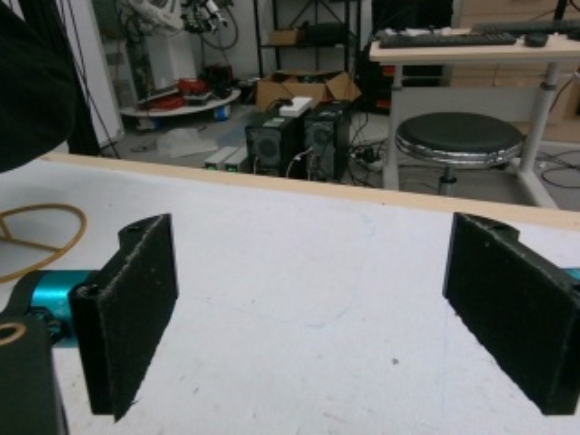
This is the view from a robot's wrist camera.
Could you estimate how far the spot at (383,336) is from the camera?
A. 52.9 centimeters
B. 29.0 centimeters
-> B. 29.0 centimeters
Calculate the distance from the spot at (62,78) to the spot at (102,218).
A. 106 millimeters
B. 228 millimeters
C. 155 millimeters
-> C. 155 millimeters
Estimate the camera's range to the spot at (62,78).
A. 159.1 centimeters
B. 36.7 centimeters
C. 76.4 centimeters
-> B. 36.7 centimeters
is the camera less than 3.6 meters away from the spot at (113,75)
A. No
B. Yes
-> B. Yes
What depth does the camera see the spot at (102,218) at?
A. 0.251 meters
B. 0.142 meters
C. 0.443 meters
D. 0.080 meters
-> C. 0.443 meters
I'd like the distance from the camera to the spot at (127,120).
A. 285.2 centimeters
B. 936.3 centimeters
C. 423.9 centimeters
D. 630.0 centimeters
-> A. 285.2 centimeters
